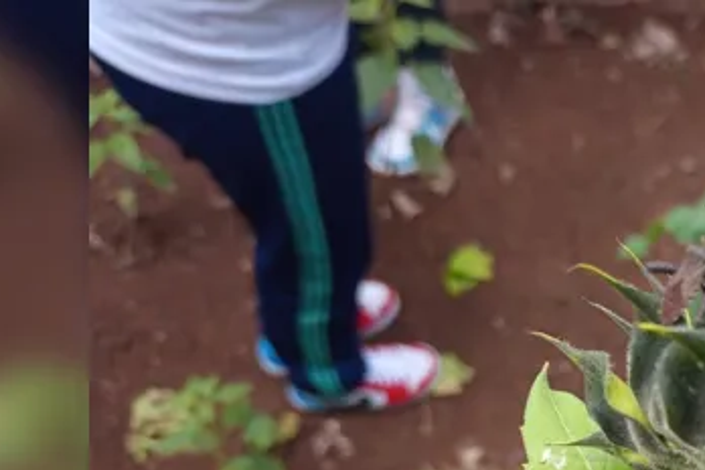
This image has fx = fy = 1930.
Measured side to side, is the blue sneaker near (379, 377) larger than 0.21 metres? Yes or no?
No.
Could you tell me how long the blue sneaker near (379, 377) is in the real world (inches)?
9.4 inches.
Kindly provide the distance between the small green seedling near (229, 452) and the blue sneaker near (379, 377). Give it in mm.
222 millimetres.
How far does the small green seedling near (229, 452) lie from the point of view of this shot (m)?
2.573 metres.
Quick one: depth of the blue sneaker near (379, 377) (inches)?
102.8 inches.
